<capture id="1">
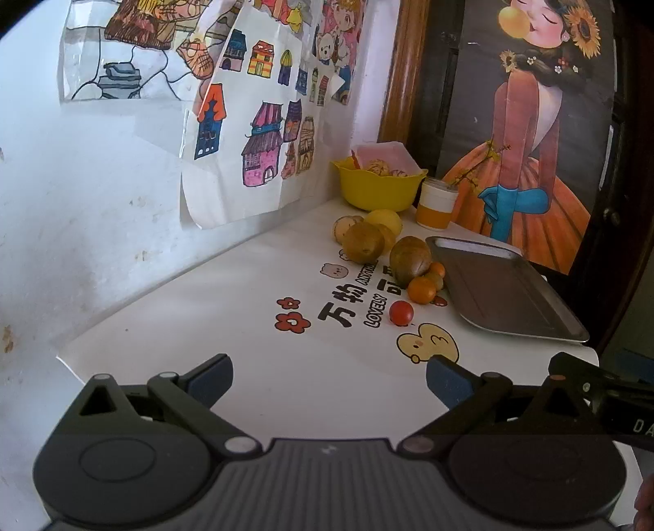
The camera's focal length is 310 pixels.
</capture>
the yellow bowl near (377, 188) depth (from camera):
0.585 m
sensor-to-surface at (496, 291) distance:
0.389 m
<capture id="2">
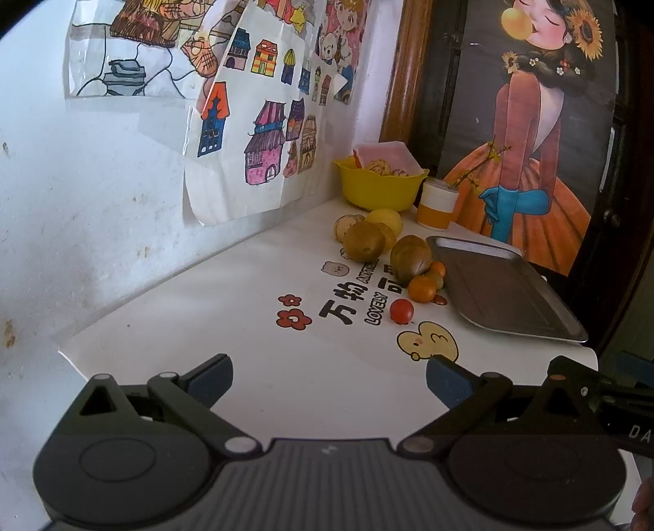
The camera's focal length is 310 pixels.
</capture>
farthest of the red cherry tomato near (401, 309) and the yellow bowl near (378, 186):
the yellow bowl
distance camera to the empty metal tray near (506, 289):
0.404 m
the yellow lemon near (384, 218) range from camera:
0.464 m
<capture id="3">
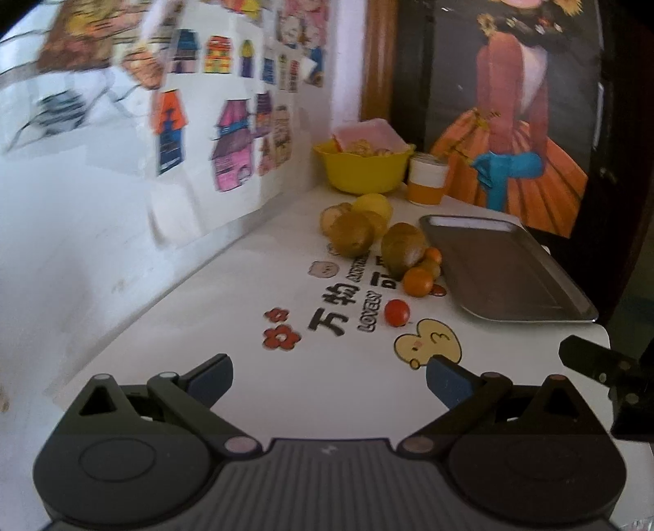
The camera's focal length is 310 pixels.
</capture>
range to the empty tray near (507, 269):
0.375 m
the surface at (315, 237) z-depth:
0.423 m
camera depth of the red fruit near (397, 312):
0.260 m
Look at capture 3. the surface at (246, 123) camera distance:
0.324 m
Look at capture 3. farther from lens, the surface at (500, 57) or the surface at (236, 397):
the surface at (500, 57)
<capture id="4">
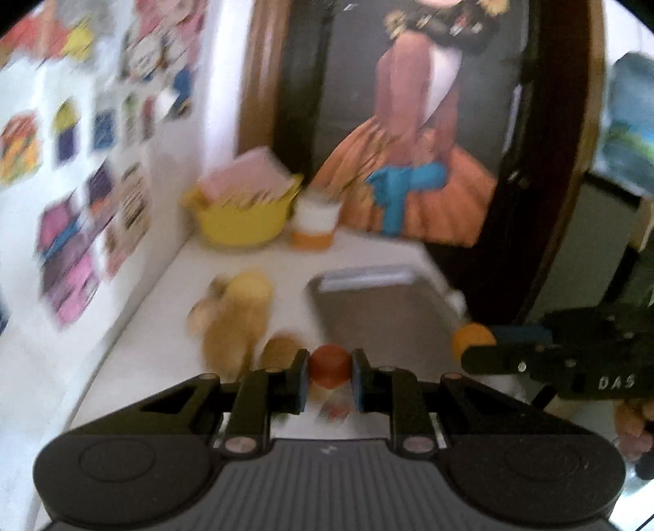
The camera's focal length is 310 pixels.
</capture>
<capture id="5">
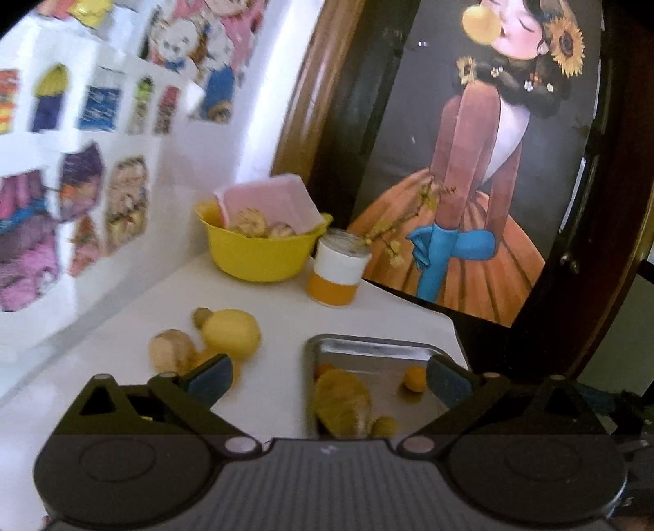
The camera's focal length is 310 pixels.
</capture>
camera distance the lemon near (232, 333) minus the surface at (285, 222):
-0.167 m
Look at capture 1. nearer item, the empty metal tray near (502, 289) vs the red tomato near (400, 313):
the red tomato
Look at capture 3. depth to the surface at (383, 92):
0.614 m
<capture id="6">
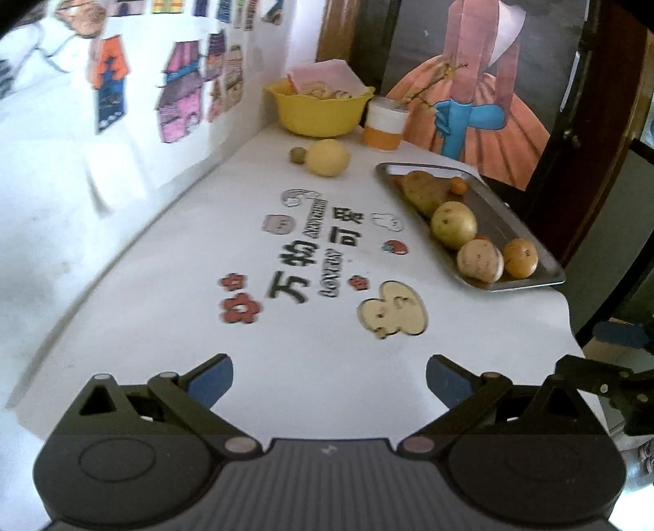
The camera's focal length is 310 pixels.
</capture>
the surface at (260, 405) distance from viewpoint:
0.172 m
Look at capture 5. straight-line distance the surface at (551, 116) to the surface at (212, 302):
0.934 m
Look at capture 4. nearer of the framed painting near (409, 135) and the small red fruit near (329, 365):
the small red fruit
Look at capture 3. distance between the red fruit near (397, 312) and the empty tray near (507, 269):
0.229 m
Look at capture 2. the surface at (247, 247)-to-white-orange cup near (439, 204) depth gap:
0.225 m
